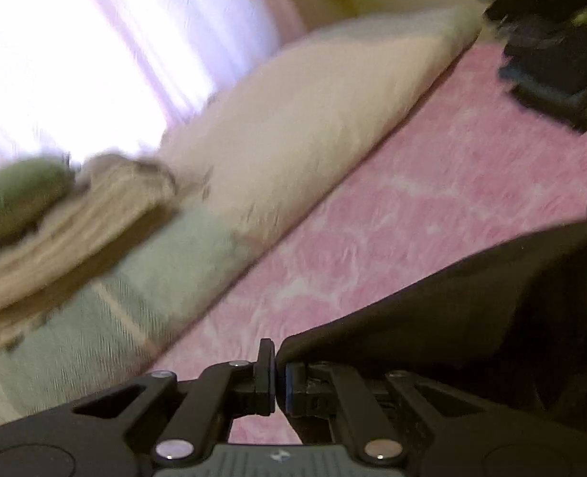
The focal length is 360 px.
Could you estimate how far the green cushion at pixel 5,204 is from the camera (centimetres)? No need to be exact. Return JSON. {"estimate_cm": 57}
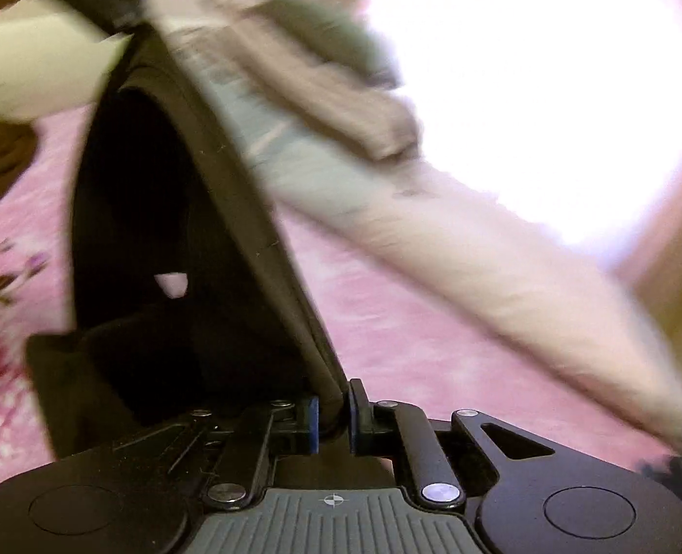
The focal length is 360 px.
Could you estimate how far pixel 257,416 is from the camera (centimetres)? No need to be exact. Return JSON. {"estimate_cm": 9}
